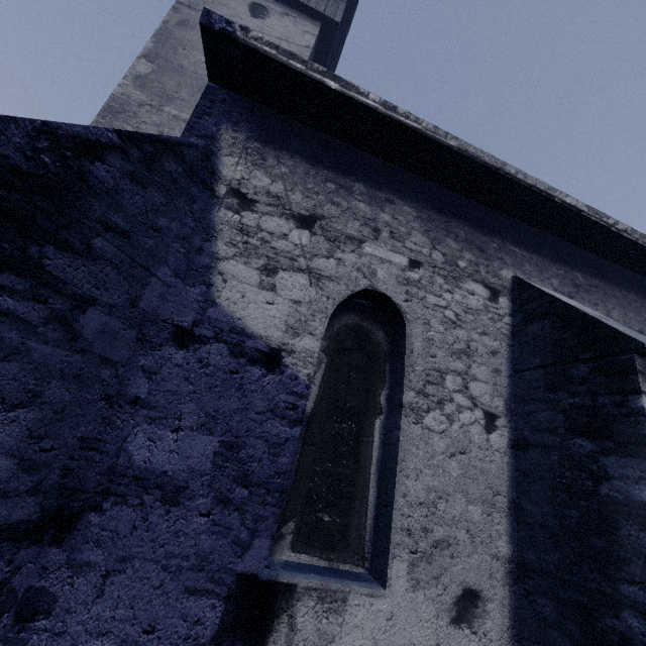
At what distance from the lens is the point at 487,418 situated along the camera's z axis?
3385 millimetres

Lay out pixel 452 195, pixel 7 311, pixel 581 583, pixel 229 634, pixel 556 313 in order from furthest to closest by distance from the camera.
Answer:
1. pixel 452 195
2. pixel 556 313
3. pixel 581 583
4. pixel 229 634
5. pixel 7 311

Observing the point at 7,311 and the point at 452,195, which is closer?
the point at 7,311

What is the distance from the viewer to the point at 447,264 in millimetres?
3844

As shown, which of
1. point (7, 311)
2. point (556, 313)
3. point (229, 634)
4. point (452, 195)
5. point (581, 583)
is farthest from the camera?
point (452, 195)

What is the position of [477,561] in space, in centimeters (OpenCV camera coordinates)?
(140, 216, 292)

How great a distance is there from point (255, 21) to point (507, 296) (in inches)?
341

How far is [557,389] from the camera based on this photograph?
3117 millimetres

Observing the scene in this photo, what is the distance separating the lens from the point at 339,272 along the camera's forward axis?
11.1 feet

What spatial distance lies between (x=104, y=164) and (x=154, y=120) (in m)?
4.86

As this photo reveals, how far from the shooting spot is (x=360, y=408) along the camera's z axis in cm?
336

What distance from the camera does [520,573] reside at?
296 centimetres

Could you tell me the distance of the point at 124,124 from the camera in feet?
19.1

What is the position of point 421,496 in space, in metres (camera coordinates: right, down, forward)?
(0.90, 1.58, 2.94)

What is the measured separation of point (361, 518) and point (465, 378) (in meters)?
1.76

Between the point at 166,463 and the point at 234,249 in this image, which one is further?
the point at 234,249

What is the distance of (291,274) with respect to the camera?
3207 mm

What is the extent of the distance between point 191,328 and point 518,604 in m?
3.81

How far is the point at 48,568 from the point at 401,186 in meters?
4.68

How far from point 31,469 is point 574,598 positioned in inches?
158

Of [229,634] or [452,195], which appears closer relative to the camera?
[229,634]

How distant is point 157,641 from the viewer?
84.3 inches

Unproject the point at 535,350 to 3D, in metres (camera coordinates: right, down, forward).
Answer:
(2.27, 0.30, 3.44)
